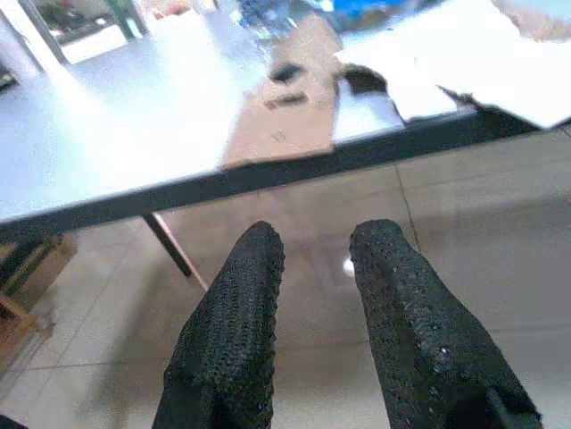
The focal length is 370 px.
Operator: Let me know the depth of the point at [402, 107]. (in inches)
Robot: 9.1 in
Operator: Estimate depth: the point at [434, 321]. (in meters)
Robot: 0.061 m
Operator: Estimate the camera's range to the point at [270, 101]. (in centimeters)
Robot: 29.2 cm
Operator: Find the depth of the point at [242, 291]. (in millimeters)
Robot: 69 mm
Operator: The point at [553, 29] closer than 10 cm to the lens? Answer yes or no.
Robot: No
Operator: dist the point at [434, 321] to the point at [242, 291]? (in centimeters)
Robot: 3.4 cm
